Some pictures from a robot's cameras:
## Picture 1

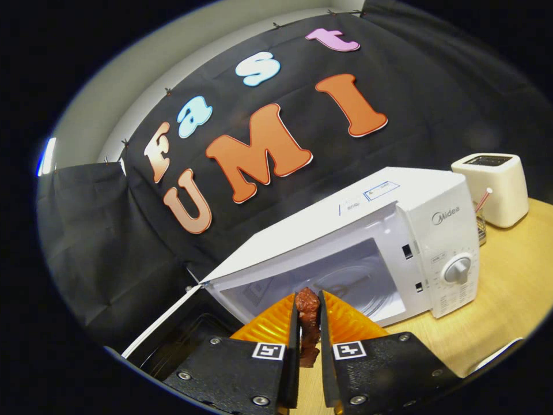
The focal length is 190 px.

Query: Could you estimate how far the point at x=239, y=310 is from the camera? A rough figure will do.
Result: 28 cm
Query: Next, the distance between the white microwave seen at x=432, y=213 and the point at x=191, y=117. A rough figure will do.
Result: 91 cm
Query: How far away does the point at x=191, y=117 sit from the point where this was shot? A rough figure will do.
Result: 67 cm
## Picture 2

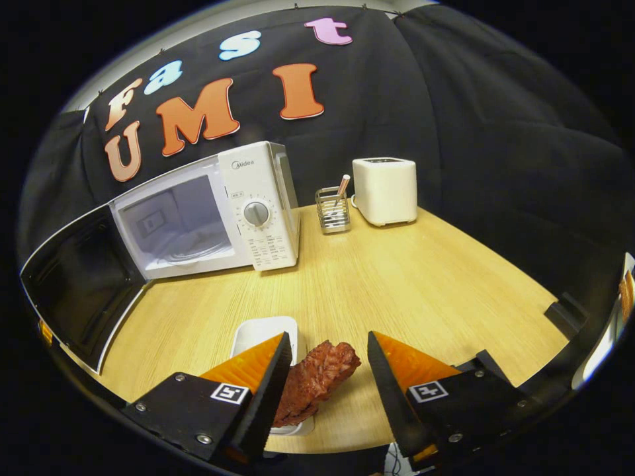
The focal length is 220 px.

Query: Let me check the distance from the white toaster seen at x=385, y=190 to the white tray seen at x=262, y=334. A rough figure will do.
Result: 37 cm
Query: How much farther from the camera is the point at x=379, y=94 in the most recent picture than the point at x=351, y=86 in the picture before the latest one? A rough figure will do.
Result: 11 cm
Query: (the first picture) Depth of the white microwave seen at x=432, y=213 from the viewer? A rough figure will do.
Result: 12 cm
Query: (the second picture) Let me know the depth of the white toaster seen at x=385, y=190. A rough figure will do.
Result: 41 cm
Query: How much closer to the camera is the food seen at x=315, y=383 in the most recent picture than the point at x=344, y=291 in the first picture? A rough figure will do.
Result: 22 cm
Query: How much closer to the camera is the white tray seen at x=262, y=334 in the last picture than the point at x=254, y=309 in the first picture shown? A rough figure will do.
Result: 12 cm
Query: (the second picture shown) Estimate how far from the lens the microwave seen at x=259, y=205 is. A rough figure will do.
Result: 30 cm
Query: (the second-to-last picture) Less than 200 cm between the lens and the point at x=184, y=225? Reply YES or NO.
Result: YES
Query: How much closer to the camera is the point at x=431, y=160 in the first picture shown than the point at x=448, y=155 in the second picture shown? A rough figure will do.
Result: 18 cm
